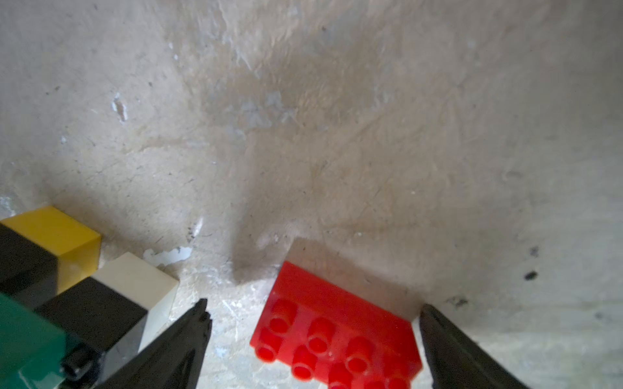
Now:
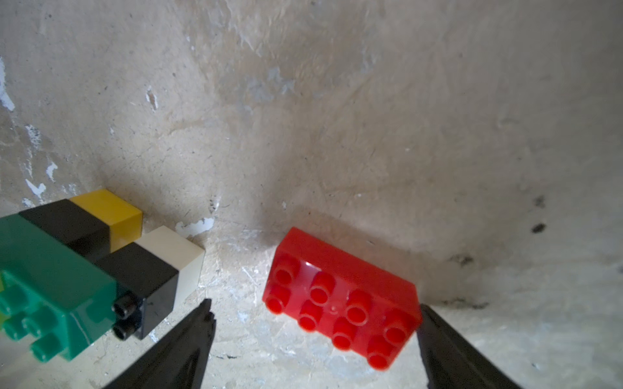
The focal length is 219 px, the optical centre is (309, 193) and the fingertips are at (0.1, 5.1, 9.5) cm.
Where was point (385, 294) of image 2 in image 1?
[386, 341]
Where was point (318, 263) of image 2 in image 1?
[316, 308]
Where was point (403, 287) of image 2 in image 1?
[403, 331]
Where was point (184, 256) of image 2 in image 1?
[155, 291]
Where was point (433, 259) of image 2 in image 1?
[429, 300]
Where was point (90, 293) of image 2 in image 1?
[30, 352]
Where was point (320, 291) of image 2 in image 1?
[319, 341]
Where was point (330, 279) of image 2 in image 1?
[329, 327]
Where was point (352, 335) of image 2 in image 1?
[350, 383]
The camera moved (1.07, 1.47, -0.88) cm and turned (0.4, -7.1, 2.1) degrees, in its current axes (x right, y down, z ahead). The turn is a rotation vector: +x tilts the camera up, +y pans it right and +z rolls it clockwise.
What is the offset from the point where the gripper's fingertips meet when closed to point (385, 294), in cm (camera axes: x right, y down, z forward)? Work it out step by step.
Match in image 1: (386, 341)
Lens distortion: small
Corrected for the turn = (386, 341) rotated by (-0.4, 7.1, -2.1) degrees = (424, 348)
Shift in y = 348 - 294 = 54 px
Pixels from centre = 348 - 193 = 155 px
Depth = (focal length * move down - pixels from centre * move ahead) / shift = (219 * 1.47 - 155 * (-0.88)) / 54 = (321.93 - (-136.4)) / 54 = 458.33 / 54 = 8.5 cm
Right of the camera: about 2.9 cm
Down from the camera: about 3.6 cm
From the fingertips = (right, down, depth) - fingertips = (2.9, 3.6, 8.5) - (0.1, 5.1, 9.5) = (2.8, -1.5, -1.0) cm
Would closing now pinch that exact spot? maybe
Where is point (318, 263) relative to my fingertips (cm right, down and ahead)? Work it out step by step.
Match in image 1: (316, 308)
Lens distortion: small
Corrected for the turn = (316, 308) rotated by (-0.4, 7.1, -2.1) degrees = (348, 311)
Shift in y = 311 - 263 = 48 px
Pixels from centre = 311 - 193 = 118 px
Depth = (focal length * move down - pixels from centre * move ahead) / shift = (219 * 1.47 - 118 * (-0.88)) / 48 = (321.93 - (-103.84)) / 48 = 425.77 / 48 = 8.9 cm
Right of the camera: about 0.4 cm
Down from the camera: about 2.6 cm
From the fingertips = (right, down, depth) - fingertips = (0.4, 2.6, 8.9) - (0.1, 5.1, 9.5) = (0.3, -2.5, -0.6) cm
Would closing now pinch that exact spot? no
